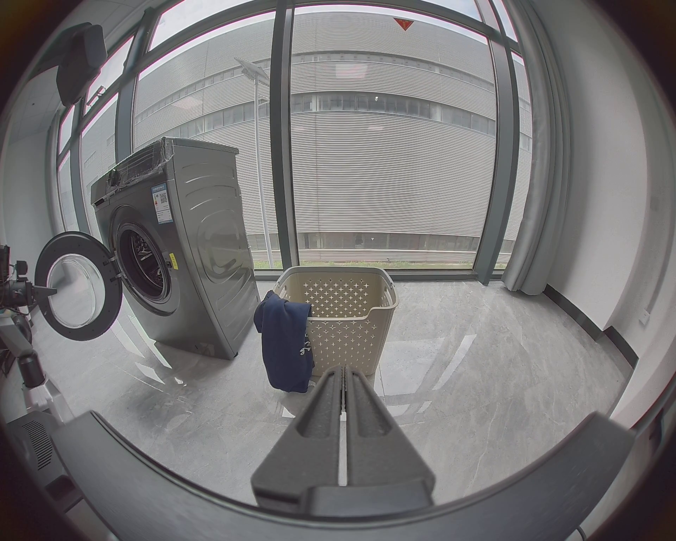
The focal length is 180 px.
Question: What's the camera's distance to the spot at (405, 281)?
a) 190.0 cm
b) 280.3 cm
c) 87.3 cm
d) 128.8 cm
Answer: d

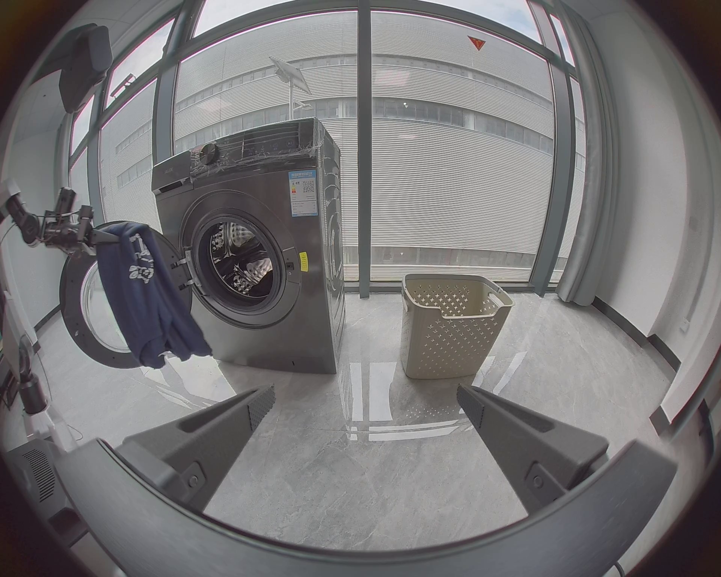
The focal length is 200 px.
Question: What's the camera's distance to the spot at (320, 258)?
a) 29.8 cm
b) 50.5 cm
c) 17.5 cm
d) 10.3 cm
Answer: b

